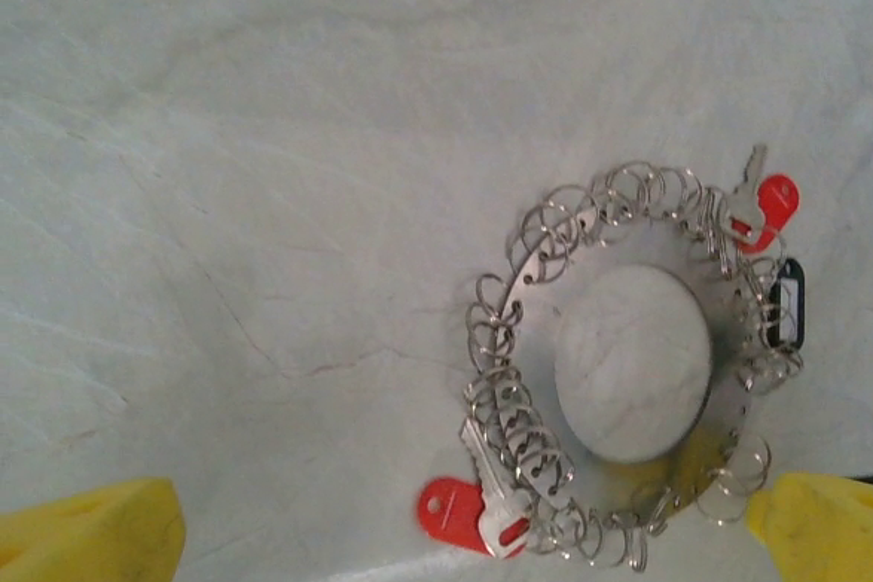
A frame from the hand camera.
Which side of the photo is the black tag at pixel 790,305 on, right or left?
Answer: right
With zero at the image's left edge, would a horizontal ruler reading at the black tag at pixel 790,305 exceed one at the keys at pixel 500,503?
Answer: yes
